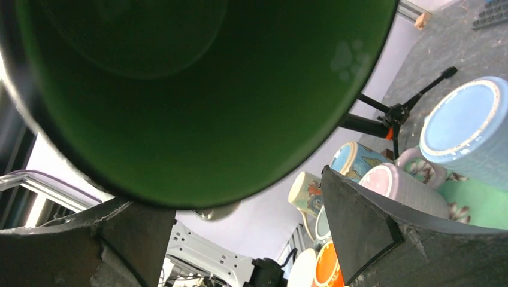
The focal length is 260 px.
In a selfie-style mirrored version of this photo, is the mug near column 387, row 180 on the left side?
yes
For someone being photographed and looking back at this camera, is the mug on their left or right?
left
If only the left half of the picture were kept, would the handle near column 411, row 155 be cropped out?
yes
